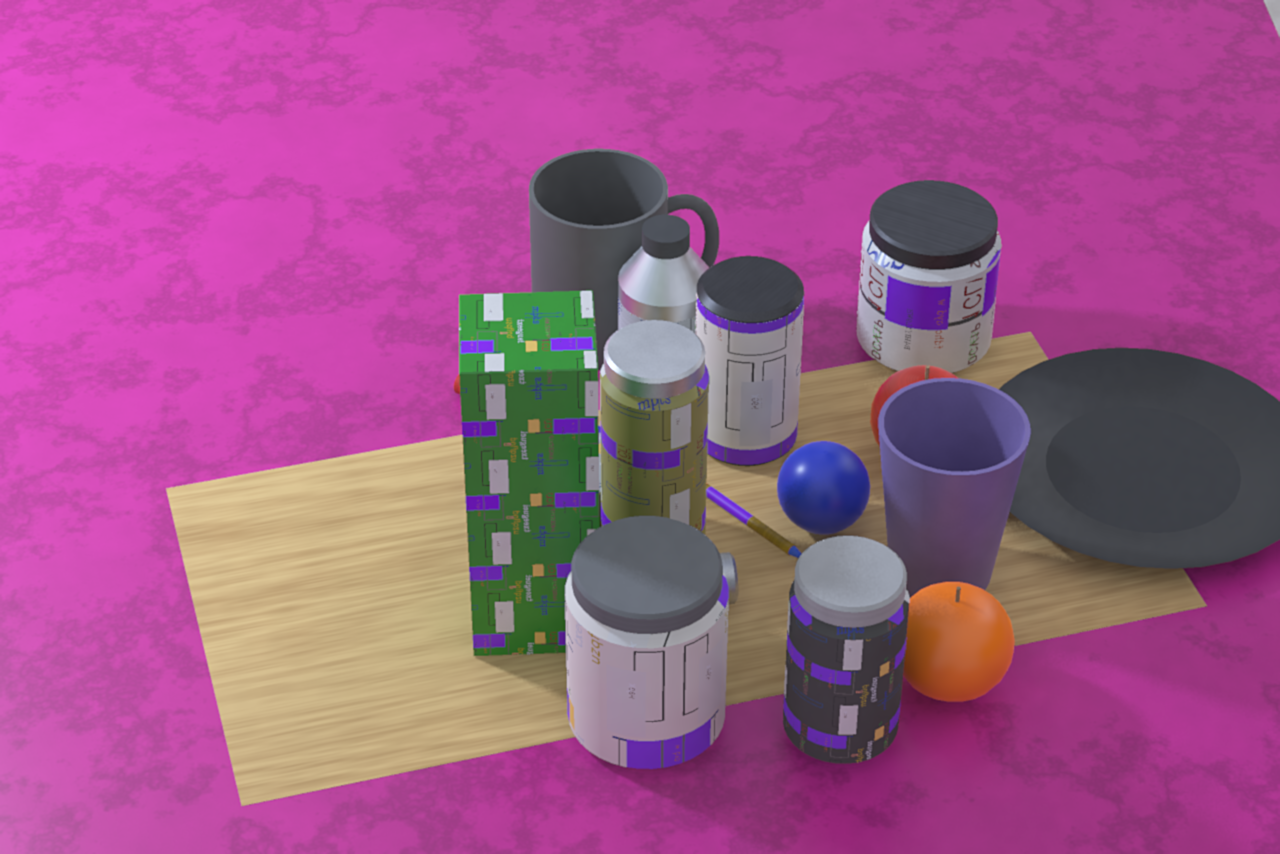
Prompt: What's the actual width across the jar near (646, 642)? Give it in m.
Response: 0.09

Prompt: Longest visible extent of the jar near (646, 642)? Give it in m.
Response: 0.14

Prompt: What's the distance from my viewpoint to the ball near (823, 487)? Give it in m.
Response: 1.66

